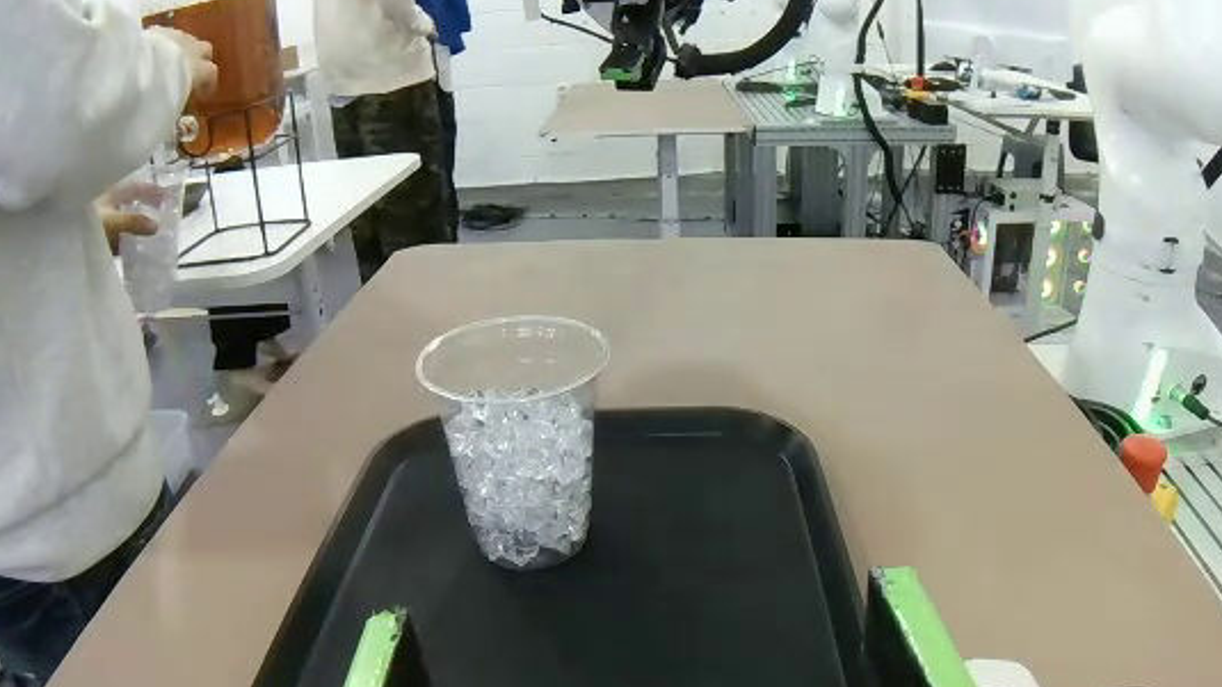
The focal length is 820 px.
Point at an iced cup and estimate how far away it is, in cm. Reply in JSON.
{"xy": [510, 464], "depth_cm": 37.7}
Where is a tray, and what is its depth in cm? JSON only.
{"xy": [677, 674], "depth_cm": 34.3}
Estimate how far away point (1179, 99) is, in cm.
55.2
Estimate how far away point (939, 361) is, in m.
0.611
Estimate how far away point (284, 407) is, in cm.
56.5
